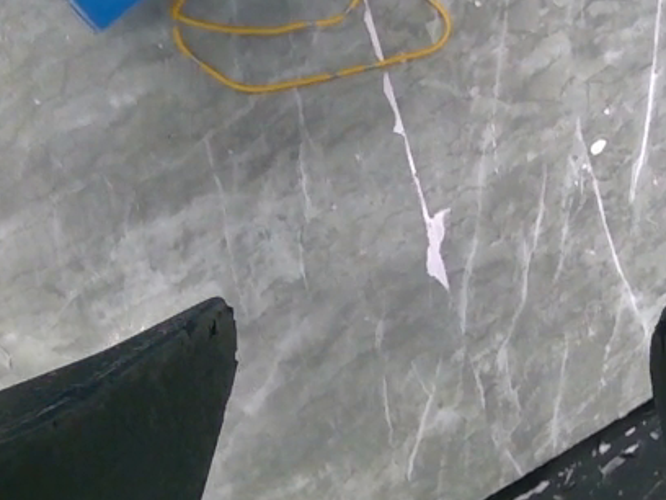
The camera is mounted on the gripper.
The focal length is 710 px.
Question: Compute the norm of the vector from pixel (483, 38) to the black base rail @ (630, 494). Tell me briefly.
Answer: roughly 23.9 centimeters

Question: Please give distance of pixel (128, 236) from pixel (226, 239). Answer in a sentence.
Answer: My estimate is 3.0 centimeters.

Question: Compute the depth of pixel (128, 236) in camera coordinates. Tell me briefly.
Answer: Looks like 24.1 centimeters.

Question: Estimate the distance that separates pixel (343, 379) and pixel (586, 211). Answer in a sentence.
Answer: I get 12.5 centimeters.

Question: Estimate the distance from the camera to the black base rail @ (630, 494). Tell me briefly.
Answer: Looks like 33.9 centimeters.

Question: Which is more close to camera, pixel (226, 239) or pixel (586, 211)? Tell me briefly.
Answer: Closer: pixel (226, 239)

